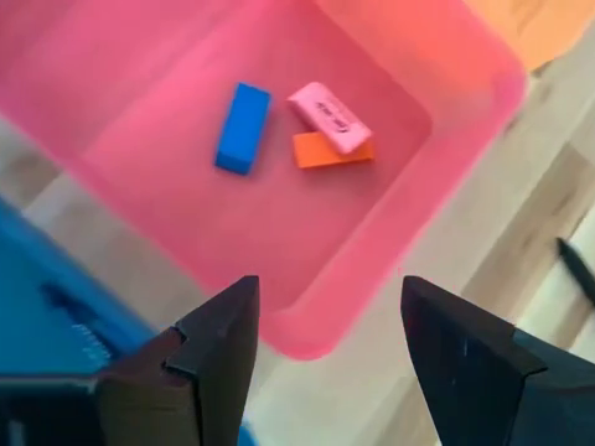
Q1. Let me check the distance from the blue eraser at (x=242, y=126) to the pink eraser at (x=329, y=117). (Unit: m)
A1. Roughly 0.050 meters

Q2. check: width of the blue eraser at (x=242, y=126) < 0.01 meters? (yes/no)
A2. No

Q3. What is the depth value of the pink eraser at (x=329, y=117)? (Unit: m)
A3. Roughly 0.232 meters

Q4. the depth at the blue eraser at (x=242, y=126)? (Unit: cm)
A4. Roughly 22.5 centimeters

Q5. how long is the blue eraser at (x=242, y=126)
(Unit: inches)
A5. Roughly 2.0 inches

